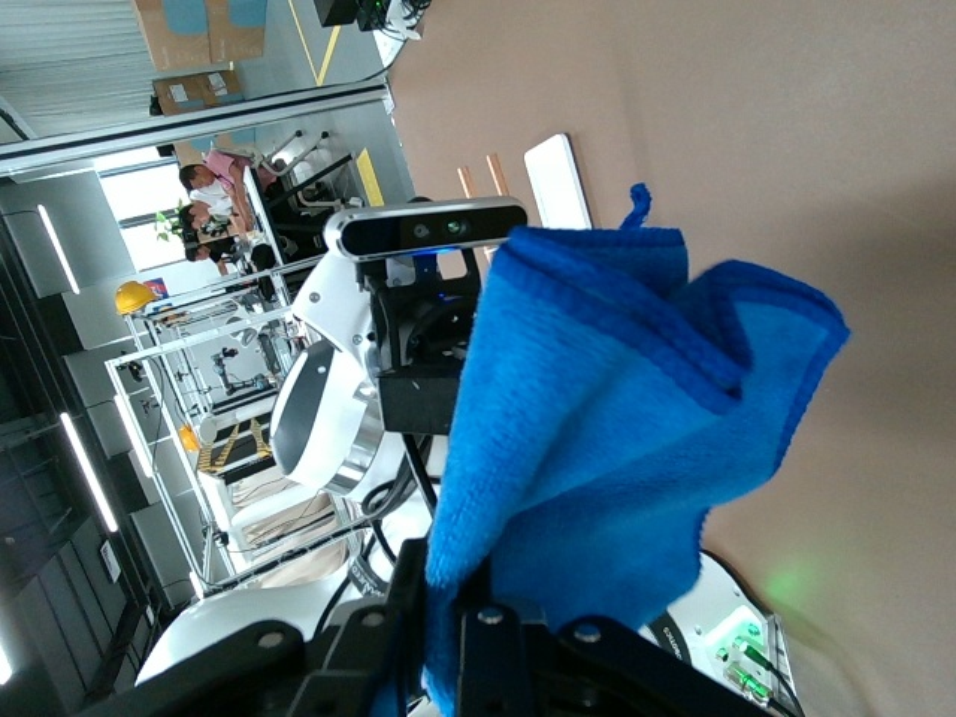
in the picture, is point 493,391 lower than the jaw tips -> no
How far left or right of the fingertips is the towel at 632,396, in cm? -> 4.5 centimeters to the right
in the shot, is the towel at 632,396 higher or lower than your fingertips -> higher
